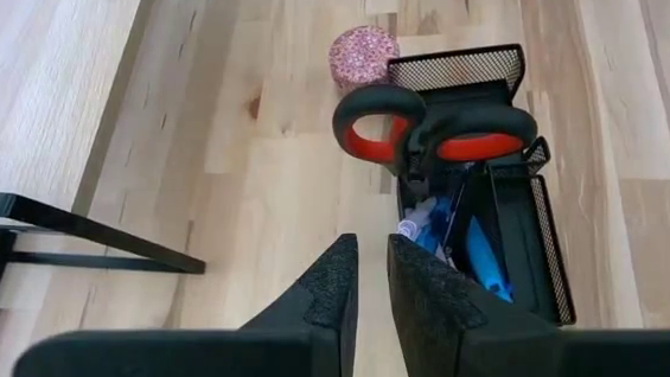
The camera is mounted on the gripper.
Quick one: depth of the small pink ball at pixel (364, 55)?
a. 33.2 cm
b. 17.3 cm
a
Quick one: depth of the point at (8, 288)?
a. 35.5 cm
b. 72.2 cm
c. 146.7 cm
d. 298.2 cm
a
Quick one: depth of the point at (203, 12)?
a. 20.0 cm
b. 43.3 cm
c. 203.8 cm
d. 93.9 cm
b
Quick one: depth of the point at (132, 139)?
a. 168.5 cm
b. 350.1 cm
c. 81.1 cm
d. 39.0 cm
d
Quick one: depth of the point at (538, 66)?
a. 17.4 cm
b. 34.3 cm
b
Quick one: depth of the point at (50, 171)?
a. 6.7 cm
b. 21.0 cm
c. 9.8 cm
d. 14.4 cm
b
